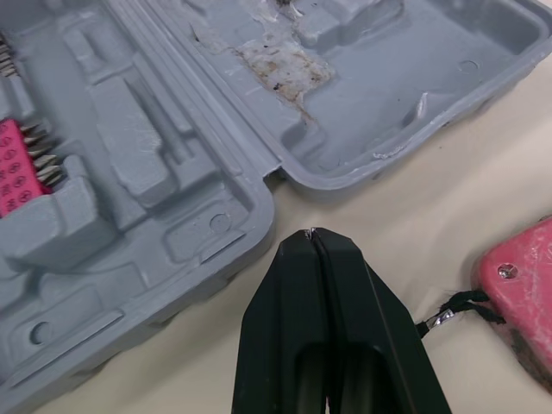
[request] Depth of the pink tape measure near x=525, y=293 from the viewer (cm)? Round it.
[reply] Looks like 10 centimetres.
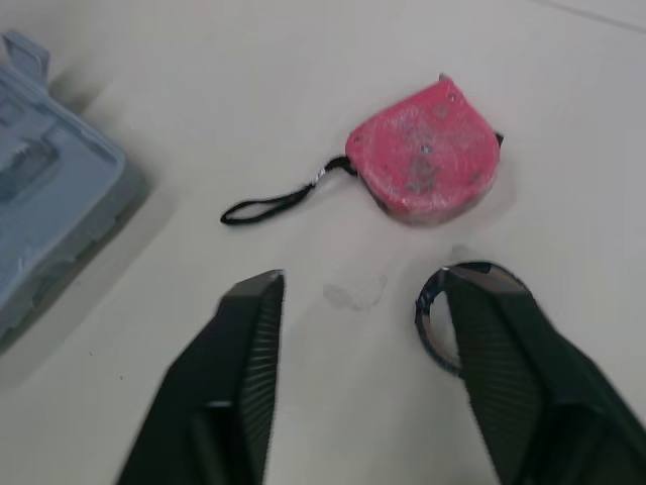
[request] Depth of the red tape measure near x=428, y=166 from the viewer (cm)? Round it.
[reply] Looks like 16 centimetres.
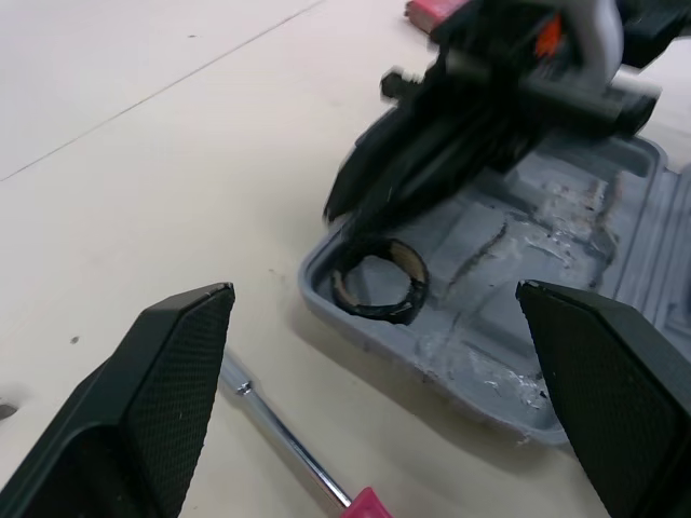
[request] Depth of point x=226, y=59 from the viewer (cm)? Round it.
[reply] Looks like 34 centimetres.
